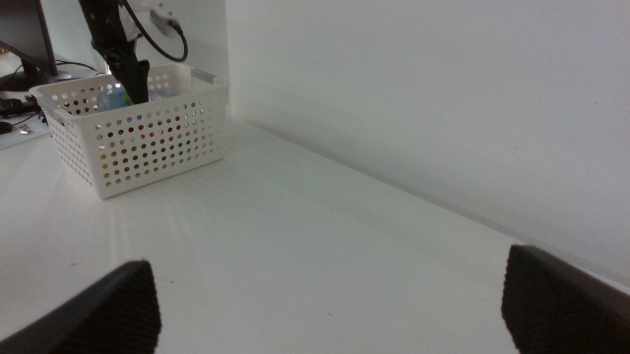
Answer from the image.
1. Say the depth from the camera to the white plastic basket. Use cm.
68.6
